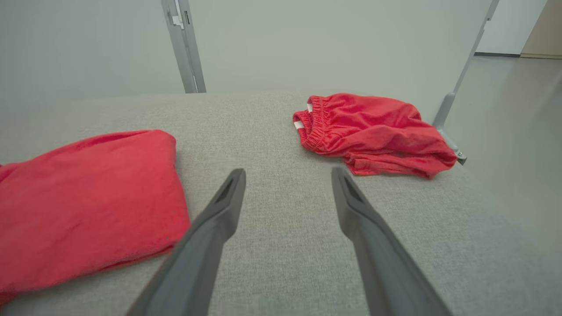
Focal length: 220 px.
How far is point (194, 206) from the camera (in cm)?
21.5
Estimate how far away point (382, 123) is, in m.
0.30
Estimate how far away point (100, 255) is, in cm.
15.6
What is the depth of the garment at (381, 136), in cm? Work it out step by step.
Actual span ≈ 18.5 cm
Endpoints: (297, 128), (445, 143)
Span in the image = √((445 − 297)² + (143 − 128)²) = 149 px
Depth = focal length × actual span / span in the image = 220 × 18.5 / 149 = 27.3 cm
